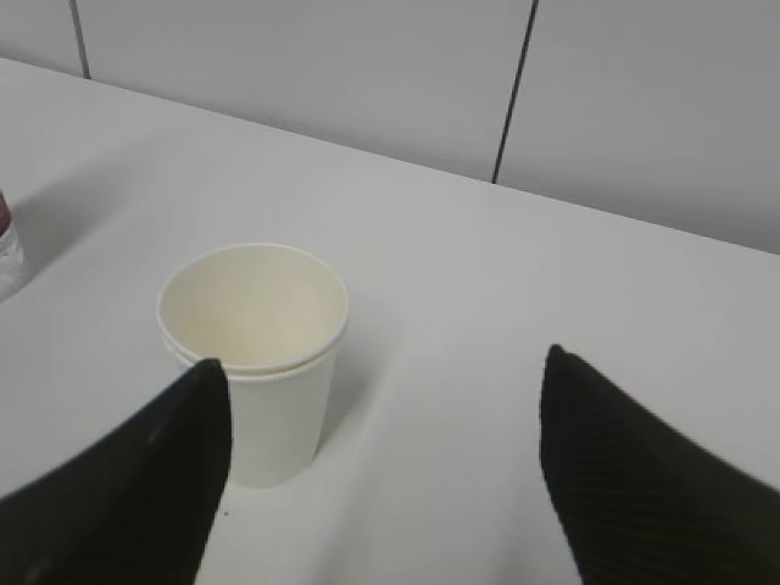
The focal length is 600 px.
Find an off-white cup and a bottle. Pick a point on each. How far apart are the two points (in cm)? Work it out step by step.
Off-white cup: pixel (263, 307), depth ≈ 27.0 cm
Bottle: pixel (12, 256), depth ≈ 33.5 cm
Offset in the image plane ≈ 15.5 cm
Depth offset = 33.5 - 27.0 = 6.5 cm
Total distance = √(offset in the image plane² + depth offset²) = √(15.5² + 6.5²) = 16.8 cm
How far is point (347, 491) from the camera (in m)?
0.27
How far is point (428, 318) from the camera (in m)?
0.38
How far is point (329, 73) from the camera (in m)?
0.53
